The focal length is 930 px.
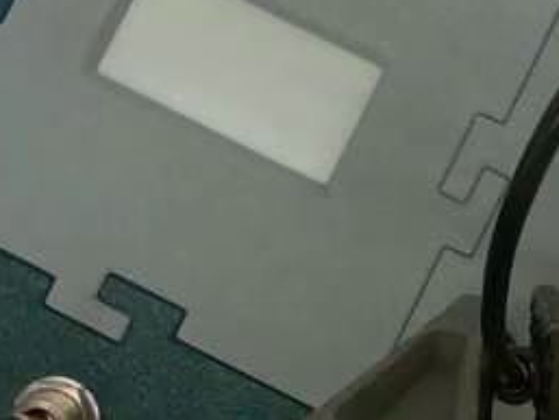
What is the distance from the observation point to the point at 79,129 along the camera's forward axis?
18.4 cm

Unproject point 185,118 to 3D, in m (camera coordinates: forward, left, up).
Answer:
(0.181, 0.017, 0.017)

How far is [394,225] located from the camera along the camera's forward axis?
17.2 centimetres

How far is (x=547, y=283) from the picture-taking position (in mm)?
167

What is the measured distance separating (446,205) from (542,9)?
0.04m

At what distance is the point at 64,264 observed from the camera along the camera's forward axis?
184 mm

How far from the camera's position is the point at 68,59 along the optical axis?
0.18 m

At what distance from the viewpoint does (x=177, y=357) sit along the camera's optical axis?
180 mm

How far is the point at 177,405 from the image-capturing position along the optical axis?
0.18 m

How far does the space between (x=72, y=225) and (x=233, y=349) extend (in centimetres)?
3.8

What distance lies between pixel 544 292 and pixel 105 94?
3.61 inches

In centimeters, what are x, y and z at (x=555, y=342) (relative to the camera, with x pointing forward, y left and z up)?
(11.3, -3.5, -1.7)

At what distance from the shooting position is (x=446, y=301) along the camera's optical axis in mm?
170

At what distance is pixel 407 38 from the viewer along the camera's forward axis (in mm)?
173

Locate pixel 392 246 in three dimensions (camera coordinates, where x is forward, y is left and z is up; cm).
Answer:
(17.2, -2.2, -0.7)
